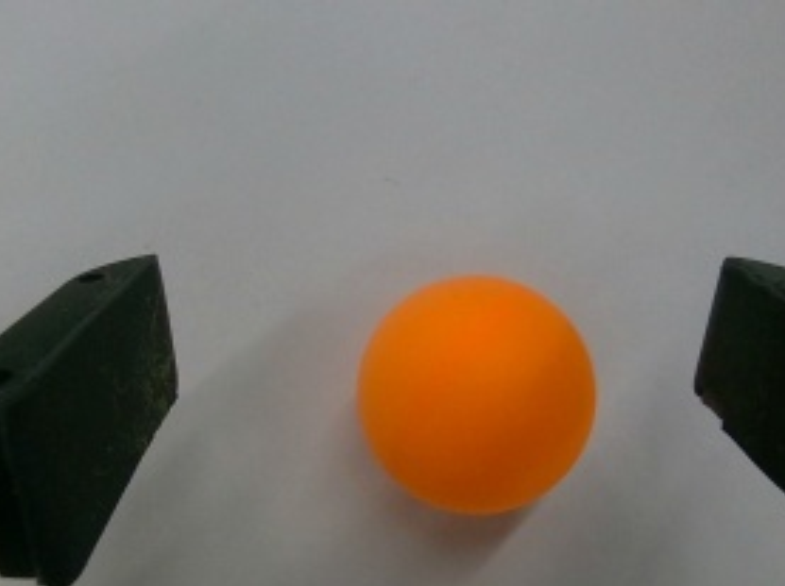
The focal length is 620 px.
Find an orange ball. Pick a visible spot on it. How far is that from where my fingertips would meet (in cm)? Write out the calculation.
Where the fingertips would meet: pixel (423, 313), depth ≈ 10.8 cm
Orange ball: pixel (477, 392), depth ≈ 8.8 cm
Forward = object depth − fingertip depth = 8.8 − 10.8 = -2.0 cm
Right of the fingertips ≈ 0.7 cm
Down from the fingertips ≈ 1.2 cm
Straight-line distance = √(forward² + right² + down²) = √((-2.0)² + 0.7² + 1.2²) = 2.4 cm
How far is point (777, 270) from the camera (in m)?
0.09
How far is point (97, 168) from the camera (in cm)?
13.1
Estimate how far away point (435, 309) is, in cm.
9.3
